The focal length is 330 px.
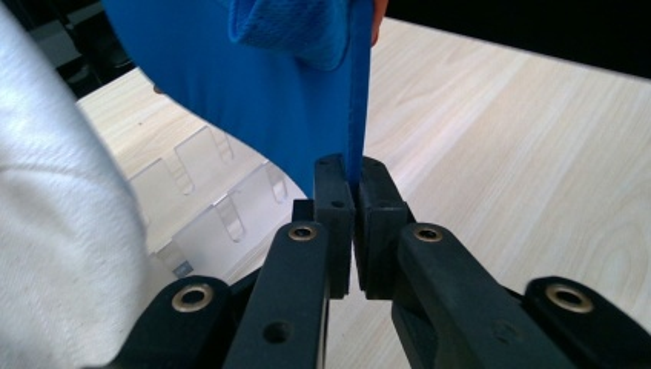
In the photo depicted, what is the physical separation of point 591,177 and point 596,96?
0.103m

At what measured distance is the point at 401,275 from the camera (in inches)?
3.22

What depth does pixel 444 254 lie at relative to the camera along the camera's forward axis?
6.9 cm

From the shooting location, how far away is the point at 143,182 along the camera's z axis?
227mm

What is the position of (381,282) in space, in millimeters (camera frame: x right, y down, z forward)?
(15, 25, 86)

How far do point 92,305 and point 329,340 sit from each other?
0.443 feet

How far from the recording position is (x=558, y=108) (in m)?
0.292

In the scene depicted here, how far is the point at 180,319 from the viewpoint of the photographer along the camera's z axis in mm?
56

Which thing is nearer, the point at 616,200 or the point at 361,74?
the point at 361,74

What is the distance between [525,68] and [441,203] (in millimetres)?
198

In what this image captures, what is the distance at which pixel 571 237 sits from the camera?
0.710ft

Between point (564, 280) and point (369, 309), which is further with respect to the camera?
point (369, 309)

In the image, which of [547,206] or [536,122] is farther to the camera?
[536,122]

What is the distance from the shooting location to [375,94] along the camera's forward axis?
33.8cm

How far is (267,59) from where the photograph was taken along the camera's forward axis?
146mm

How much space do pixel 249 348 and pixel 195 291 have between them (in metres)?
0.020

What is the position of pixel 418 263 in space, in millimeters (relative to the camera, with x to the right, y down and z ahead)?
(19, 16, 67)

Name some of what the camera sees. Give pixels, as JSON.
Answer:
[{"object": "clear plastic stand", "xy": [208, 208]}]
